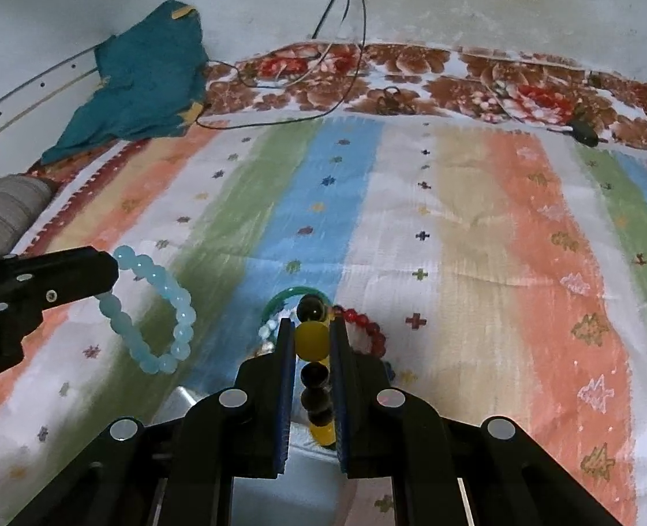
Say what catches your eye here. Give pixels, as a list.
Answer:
- yellow-and-black bead bracelet (312,338)

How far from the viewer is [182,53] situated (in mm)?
846

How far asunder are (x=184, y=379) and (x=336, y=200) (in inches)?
11.76

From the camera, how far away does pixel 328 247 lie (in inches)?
16.20

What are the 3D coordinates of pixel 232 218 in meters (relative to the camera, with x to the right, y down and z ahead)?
(-0.124, -0.060, 0.474)

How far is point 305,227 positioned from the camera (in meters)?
0.44

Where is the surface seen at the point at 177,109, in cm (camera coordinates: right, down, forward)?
(-35.8, -37.2, 76.1)

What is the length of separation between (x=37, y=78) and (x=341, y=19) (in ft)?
3.09

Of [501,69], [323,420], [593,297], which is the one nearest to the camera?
[323,420]

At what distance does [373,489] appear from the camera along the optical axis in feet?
0.73

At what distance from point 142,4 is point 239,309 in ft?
3.79

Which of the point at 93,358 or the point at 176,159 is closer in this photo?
the point at 93,358

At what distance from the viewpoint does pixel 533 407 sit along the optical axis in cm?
24.8

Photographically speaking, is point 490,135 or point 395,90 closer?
point 490,135

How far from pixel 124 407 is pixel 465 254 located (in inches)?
15.24

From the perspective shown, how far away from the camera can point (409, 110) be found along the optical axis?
0.67 metres

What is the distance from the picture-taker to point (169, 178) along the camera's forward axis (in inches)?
22.52

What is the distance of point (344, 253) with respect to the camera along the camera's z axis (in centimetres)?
40.1
